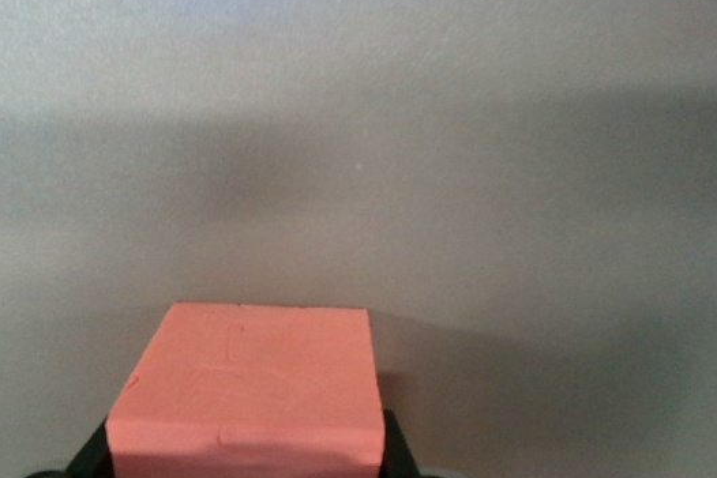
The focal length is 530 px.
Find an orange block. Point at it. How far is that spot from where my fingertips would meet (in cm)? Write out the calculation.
Where the fingertips would meet: pixel (253, 447), depth ≈ 16.4 cm
Orange block: pixel (247, 436), depth ≈ 11.6 cm
Forward = object depth - fingertip depth = 11.6 - 16.4 = -4.8 cm
Right of the fingertips ≈ 0.2 cm
Down from the fingertips ≈ -2.1 cm
Distance = √(forward² + right² + down²) = √((-4.8)² + 0.2² + (-2.1)²) = 5.2 cm
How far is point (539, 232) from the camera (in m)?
0.155
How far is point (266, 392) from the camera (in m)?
0.126
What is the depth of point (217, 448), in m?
0.117
